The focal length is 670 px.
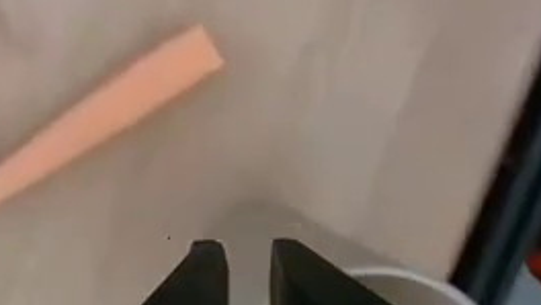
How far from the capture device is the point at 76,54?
237mm

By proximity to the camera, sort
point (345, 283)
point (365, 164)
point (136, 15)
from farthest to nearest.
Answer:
1. point (365, 164)
2. point (136, 15)
3. point (345, 283)

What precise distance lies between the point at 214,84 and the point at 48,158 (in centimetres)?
6.8

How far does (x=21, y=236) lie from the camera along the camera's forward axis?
0.792 feet

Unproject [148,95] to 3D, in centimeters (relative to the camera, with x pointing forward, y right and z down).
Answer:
(24.2, -4.6, -2.1)

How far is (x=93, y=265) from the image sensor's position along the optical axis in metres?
0.251

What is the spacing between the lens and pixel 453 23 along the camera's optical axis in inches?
10.92

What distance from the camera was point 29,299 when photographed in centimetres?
24.6

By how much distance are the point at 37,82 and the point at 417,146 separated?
6.03 inches

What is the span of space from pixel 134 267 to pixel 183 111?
0.064m

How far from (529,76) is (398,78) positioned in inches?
2.31

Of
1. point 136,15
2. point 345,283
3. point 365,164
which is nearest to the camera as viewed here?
point 345,283

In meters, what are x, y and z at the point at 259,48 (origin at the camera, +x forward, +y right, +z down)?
(0.256, -0.005, -0.040)

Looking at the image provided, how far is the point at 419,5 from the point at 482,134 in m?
0.061

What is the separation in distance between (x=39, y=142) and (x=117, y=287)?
0.065 meters

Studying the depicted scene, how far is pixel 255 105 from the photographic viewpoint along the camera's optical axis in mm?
259

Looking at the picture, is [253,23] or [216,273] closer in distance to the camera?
[216,273]

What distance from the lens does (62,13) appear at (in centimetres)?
23.3

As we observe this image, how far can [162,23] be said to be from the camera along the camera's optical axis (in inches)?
9.62

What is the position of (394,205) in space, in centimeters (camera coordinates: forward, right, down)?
(28.3, 4.9, 2.2)

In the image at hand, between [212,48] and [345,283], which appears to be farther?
[212,48]

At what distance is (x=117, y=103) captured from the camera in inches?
9.46
